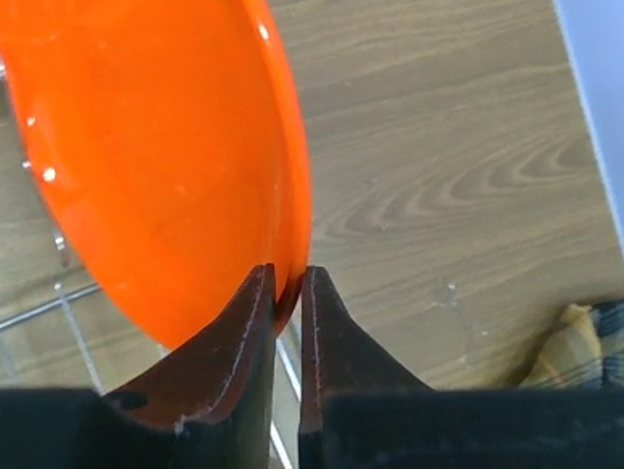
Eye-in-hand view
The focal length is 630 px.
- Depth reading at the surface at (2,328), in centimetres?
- 28.8 cm
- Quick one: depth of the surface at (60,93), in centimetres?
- 20.9 cm
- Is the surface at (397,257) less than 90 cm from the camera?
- Yes
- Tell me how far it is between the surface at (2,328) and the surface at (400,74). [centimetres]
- 24.2 cm
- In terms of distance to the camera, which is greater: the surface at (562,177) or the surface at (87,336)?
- The surface at (562,177)
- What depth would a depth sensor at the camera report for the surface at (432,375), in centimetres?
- 35.1 cm
